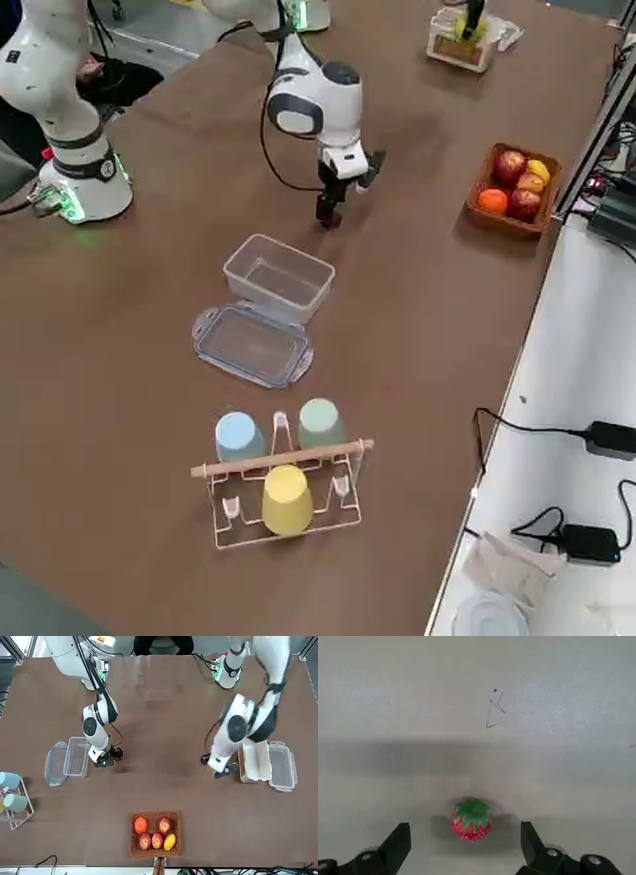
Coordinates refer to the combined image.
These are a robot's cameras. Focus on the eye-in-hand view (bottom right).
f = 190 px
Q1. How distant is the strawberry at <470, 819> from the gripper fingertips? A rough figure will do.
A1. 1 cm

